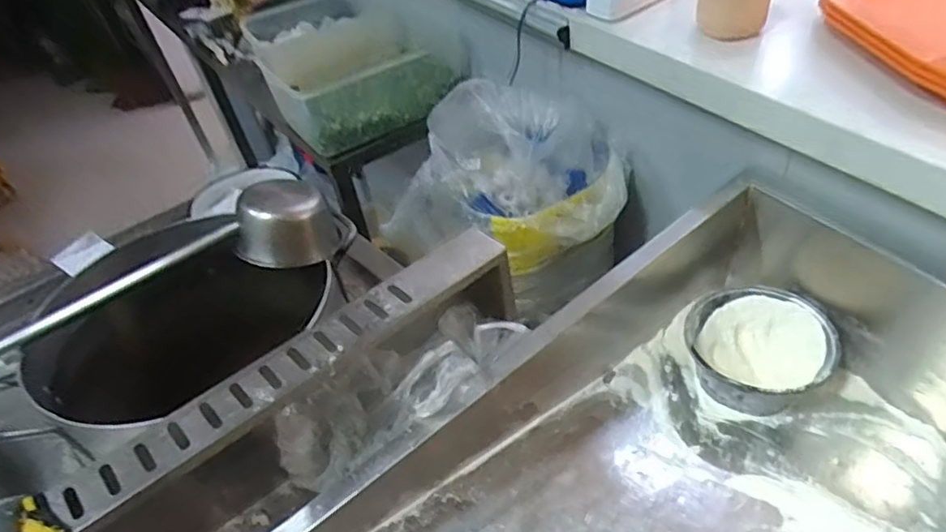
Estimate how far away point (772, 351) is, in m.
0.700
